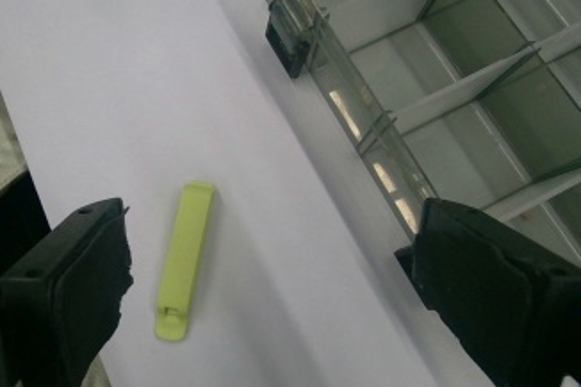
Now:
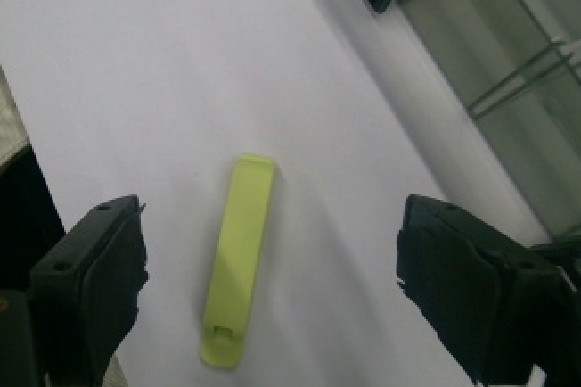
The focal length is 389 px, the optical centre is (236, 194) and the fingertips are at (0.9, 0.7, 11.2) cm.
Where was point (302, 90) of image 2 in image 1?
[237, 133]
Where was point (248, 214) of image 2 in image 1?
[191, 225]
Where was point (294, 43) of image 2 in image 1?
[232, 98]
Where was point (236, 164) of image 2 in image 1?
[185, 188]
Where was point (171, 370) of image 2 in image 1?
[133, 343]
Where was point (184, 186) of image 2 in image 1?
[147, 204]
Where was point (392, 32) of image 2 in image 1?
[304, 92]
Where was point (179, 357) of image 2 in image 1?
[138, 333]
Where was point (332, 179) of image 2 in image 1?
[257, 201]
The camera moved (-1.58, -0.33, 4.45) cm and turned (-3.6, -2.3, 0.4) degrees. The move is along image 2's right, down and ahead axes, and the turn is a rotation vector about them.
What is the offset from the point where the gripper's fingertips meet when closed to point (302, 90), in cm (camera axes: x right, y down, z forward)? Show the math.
Match in image 1: (237, 133)
Lens distortion: small
With the camera's turn undone = (237, 133) rotated by (3.6, 2.3, -0.4) degrees = (252, 108)
Shift in x = 252 - 302 = -50 px
Pixels from centre = 252 - 236 = 16 px
Depth = (focal length × move right - pixels from centre × move ahead) / shift = (389 × (-1.58) - 16 × 4.45) / (-50) = (-614.62 - 71.2) / (-50) = -685.82 / (-50) = 13.7 cm
Right of the camera = (x - centre x) × depth / focal length = (302 - 236) × 13.7 / 389 = 2.3 cm
Down from the camera = (y - centre y) × depth / focal length = (90 - 194) × 13.7 / 389 = -3.7 cm
From the fingertips = (right, down, depth) - fingertips = (2.3, -3.7, 13.7) - (0.9, 0.7, 11.2) = (1.4, -4.4, 2.5) cm
Is that point where the fingertips would close? no
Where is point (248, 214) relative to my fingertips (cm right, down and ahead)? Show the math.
Match in image 1: (191, 225)
Lens distortion: small
With the camera's turn undone = (191, 225) rotated by (3.6, 2.3, -0.4) degrees = (207, 201)
Shift in x = 207 - 248 = -41 px
Pixels from centre = 207 - 236 = -29 px
Depth = (focal length × move right - pixels from centre × move ahead) / shift = (389 × (-1.58) - (-29) × 4.45) / (-41) = (-614.62 - (-129.05)) / (-41) = -485.57 / (-41) = 11.8 cm
Right of the camera = (x - centre x) × depth / focal length = (248 - 236) × 11.8 / 389 = 0.4 cm
Down from the camera = (y - centre y) × depth / focal length = (214 - 194) × 11.8 / 389 = 0.6 cm
From the fingertips = (right, down, depth) - fingertips = (0.4, 0.6, 11.8) - (0.9, 0.7, 11.2) = (-0.5, -0.1, 0.6) cm
Is that point where the fingertips would close? maybe
